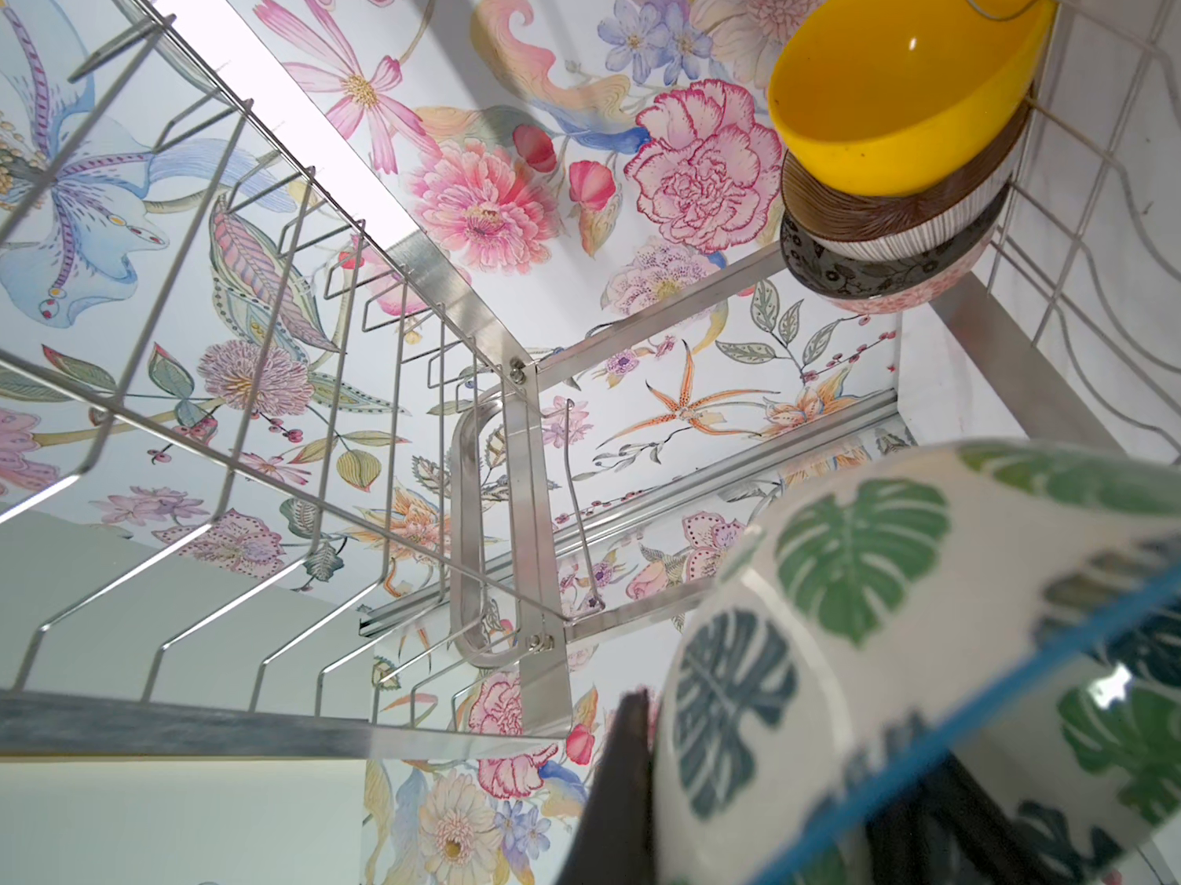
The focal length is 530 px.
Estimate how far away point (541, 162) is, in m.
0.41
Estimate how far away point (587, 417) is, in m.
0.66
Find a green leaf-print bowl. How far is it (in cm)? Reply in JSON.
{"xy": [911, 555], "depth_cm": 5.7}
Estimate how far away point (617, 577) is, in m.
0.81
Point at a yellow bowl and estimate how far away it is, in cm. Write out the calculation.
Location: (901, 78)
Edge pixels: (781, 54), (1013, 112)
Span in the image = √((1013 − 781)² + (112 − 54)²) = 239 px
Real span ≈ 10.6 cm
Distance = focal length × real span / span in the image = 530 × 10.6 / 239 = 23.5 cm
